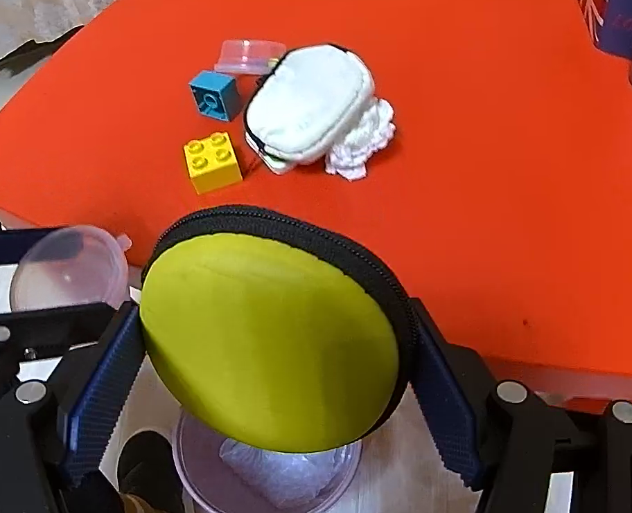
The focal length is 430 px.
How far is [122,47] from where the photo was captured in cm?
40.1

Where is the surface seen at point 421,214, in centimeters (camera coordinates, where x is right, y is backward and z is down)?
(6.3, -24.5, -2.4)

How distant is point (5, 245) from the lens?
0.545 ft

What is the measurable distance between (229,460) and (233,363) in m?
0.512

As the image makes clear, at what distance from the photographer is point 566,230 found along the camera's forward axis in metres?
0.228

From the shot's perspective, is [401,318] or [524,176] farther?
[524,176]

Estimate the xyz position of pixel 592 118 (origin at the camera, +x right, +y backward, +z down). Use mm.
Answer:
(223, -273, -99)

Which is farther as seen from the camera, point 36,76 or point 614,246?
point 36,76

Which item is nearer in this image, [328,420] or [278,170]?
[328,420]

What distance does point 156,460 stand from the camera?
565 millimetres

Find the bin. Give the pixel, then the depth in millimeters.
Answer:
[269, 472], 540 millimeters

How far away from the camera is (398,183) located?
25.9cm

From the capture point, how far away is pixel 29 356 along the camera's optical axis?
124mm

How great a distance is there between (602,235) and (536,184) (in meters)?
0.056

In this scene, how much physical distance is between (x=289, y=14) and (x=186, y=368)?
39.8 cm

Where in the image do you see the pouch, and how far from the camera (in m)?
(269,347), 0.095 m

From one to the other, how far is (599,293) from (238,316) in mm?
211

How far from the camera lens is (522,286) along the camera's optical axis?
8.44 inches

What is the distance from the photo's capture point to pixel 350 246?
0.095 metres
